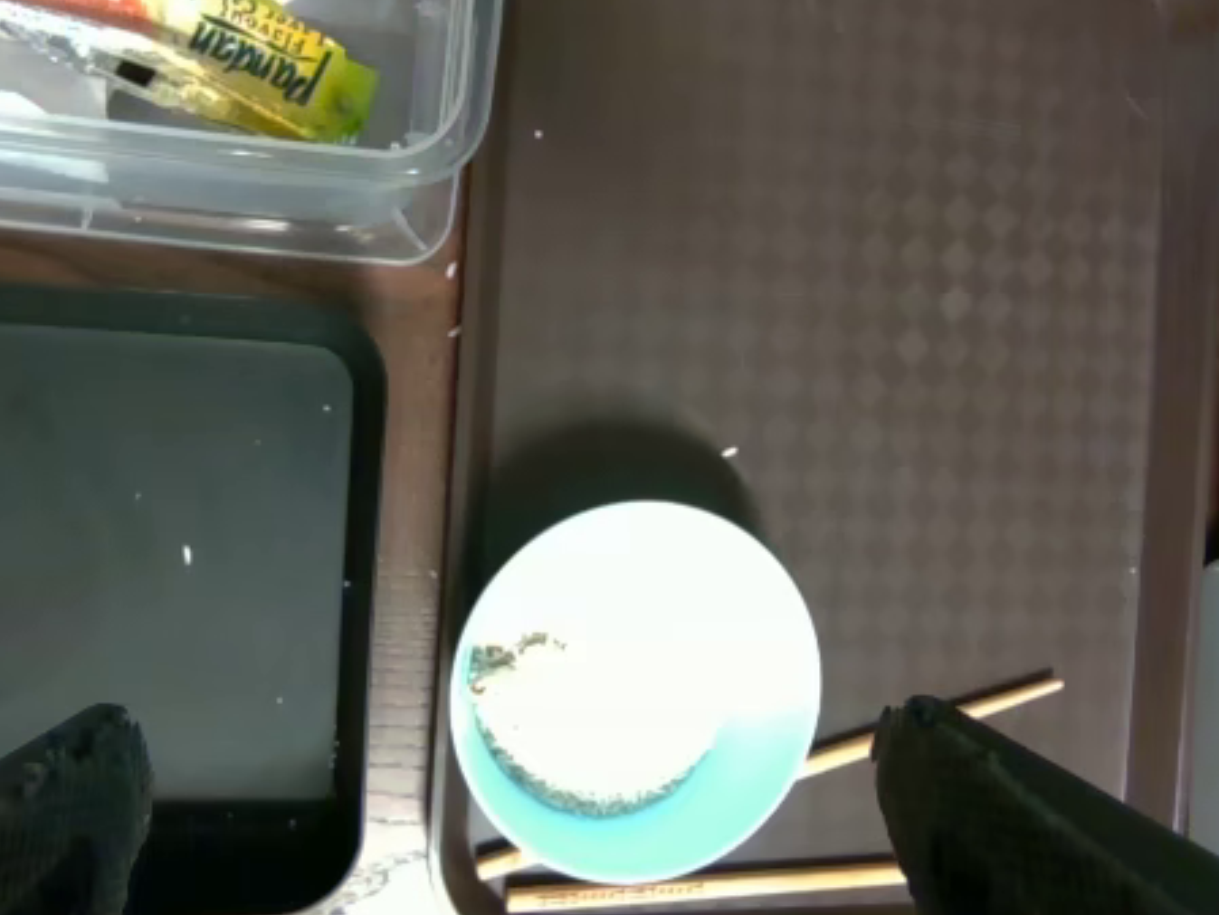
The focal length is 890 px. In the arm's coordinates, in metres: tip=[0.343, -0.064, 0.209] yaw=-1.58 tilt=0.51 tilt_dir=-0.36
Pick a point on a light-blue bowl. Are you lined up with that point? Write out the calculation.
Light-blue bowl: at (636, 560)
Going straight down, the gripper lands at: (386, 541)
Offset right in the image ≈ 0.085 m
Offset up in the image ≈ -0.005 m
Image right, in the arm's axes = (cos(yaw), sin(yaw)) = (cos(-1.58), sin(-1.58)) = (-0.009, -1.000)
Image up, in the arm's axes = (-sin(yaw), cos(yaw)) = (1.000, -0.009)
Move = offset right × image right + offset up × image up = 0.085 × (-0.009, -1.000) + (-0.005) × (1.000, -0.009) = (-0.006, -0.085) m
New position = tip + move = (0.343, -0.064) + (-0.006, -0.085) = (0.337, -0.149) m
Length of the move = √((-0.006)² + (-0.085)²) = 0.085 m
Lined up (within 0.02 m)? 0.085 ≥ 0.02, so no
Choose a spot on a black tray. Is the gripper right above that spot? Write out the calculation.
Black tray: at (256, 829)
Going straight down, the gripper lands at: (386, 541)
Offset right in the image ≈ -0.042 m
Offset up in the image ≈ -0.098 m
Image right, in the arm's axes = (cos(yaw), sin(yaw)) = (cos(-1.58), sin(-1.58)) = (-0.009, -1.000)
Image up, in the arm's axes = (-sin(yaw), cos(yaw)) = (1.000, -0.009)
Move = offset right × image right + offset up × image up = -0.042 × (-0.009, -1.000) + (-0.098) × (1.000, -0.009) = (-0.098, 0.043) m
New position = tip + move = (0.343, -0.064) + (-0.098, 0.043) = (0.245, -0.021) m
Length of the move = √((-0.098)² + 0.043²) = 0.107 m
Lined up (within 0.02 m)? 0.107 ≥ 0.02, so no
